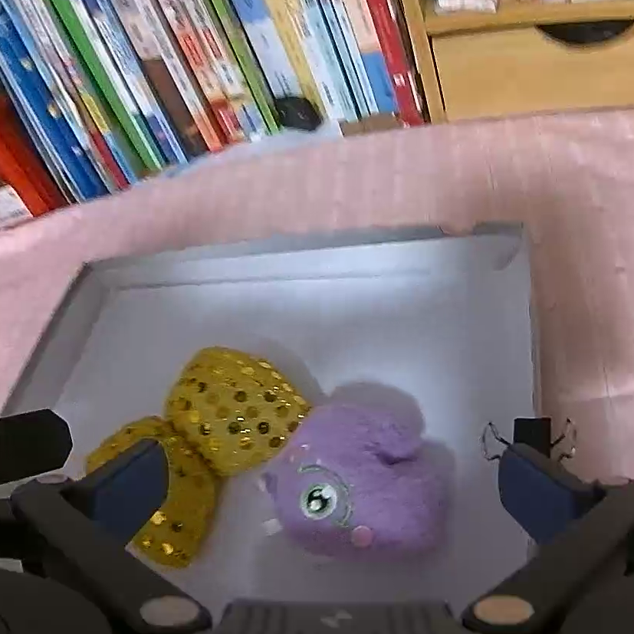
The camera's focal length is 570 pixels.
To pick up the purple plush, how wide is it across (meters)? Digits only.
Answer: 0.075
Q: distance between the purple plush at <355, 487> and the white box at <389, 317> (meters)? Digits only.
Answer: 0.116
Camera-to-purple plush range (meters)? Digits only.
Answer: 0.216
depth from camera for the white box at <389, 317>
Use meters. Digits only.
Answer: 0.309
